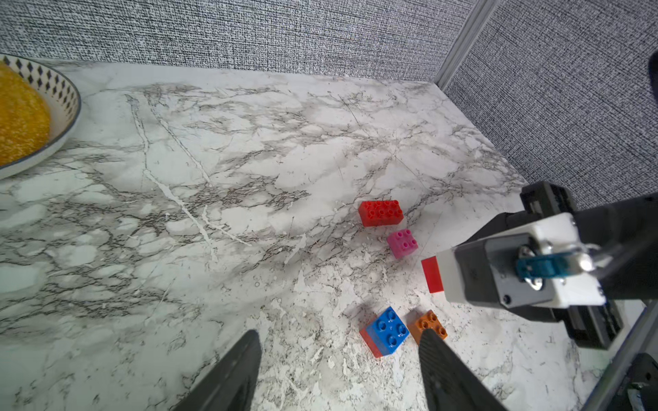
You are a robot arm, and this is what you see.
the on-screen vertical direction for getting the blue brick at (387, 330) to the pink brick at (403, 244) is up
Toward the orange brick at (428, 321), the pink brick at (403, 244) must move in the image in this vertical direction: down.
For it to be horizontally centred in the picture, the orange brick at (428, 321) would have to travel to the left.
